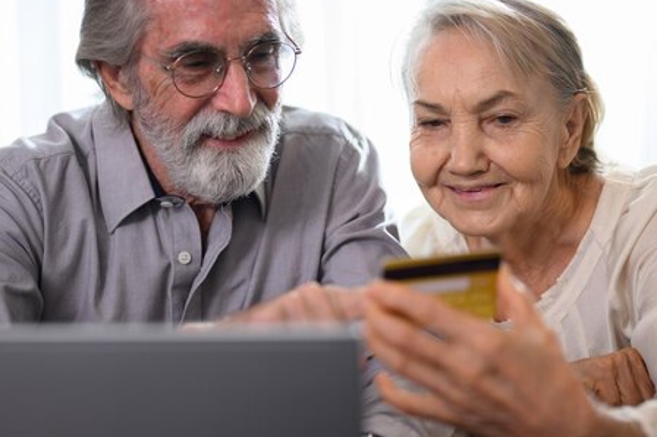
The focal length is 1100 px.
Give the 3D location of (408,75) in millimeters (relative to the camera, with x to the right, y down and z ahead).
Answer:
(127, -228, 1748)

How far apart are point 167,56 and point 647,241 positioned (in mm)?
785

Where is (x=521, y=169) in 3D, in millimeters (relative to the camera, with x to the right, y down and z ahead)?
(286, -73, 1634)

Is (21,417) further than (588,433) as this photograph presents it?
No

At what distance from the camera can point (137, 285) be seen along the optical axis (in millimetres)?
1767

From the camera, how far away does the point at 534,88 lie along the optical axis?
1649mm

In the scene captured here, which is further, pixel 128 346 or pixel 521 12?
pixel 521 12

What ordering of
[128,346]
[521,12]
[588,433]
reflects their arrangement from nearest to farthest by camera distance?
[128,346] < [588,433] < [521,12]

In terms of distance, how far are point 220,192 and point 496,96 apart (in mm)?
455

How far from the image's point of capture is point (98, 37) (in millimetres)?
1834

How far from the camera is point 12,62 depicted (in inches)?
126

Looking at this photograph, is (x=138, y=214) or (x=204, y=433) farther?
(x=138, y=214)

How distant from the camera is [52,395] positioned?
835 mm

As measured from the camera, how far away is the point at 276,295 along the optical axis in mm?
1796

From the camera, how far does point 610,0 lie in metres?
3.05

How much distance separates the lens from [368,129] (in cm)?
315

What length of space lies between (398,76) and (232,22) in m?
0.32

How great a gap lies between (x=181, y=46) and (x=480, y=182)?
51 cm

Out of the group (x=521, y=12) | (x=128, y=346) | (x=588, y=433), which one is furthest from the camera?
(x=521, y=12)

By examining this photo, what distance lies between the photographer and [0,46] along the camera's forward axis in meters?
3.19

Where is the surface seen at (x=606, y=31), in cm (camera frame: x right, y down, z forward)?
(78, -52, 306)

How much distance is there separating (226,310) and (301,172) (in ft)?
0.90

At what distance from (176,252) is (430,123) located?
1.50ft
